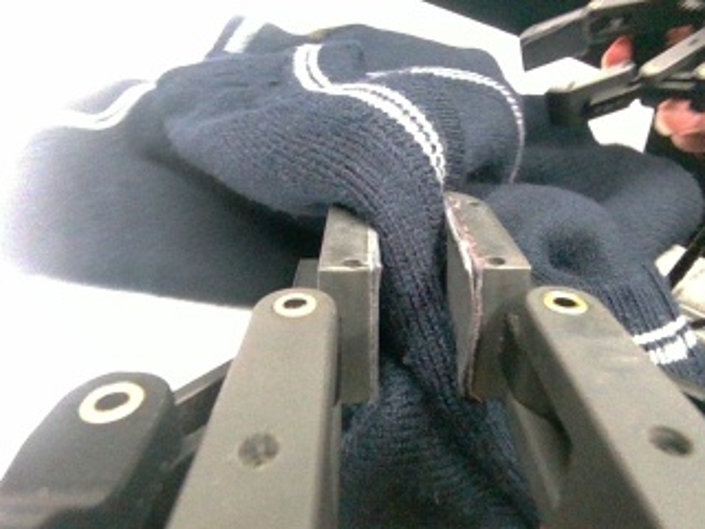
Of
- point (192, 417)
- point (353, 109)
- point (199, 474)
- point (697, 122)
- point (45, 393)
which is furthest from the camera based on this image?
point (697, 122)

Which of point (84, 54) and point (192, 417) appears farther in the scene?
point (84, 54)

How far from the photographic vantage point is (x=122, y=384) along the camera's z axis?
0.222 ft

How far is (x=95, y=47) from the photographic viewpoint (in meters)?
0.295

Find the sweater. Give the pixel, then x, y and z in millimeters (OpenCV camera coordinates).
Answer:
[353,133], at (0, -30, 108)

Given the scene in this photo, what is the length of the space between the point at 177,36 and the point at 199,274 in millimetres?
214

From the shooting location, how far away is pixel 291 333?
0.241ft

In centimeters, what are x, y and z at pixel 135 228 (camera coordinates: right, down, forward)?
(-8.2, -1.4, 18.6)

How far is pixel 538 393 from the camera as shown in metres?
0.076

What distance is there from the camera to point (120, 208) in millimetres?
187

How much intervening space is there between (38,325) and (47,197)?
5.2 cm

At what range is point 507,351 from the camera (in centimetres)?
8.5

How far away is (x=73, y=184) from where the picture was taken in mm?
191

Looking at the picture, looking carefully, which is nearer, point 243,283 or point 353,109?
point 353,109

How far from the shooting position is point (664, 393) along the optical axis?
0.057 meters

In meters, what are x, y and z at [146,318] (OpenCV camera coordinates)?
(-0.075, 0.020, 0.179)

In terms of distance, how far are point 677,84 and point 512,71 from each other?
18.5 centimetres

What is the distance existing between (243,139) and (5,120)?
0.584 feet
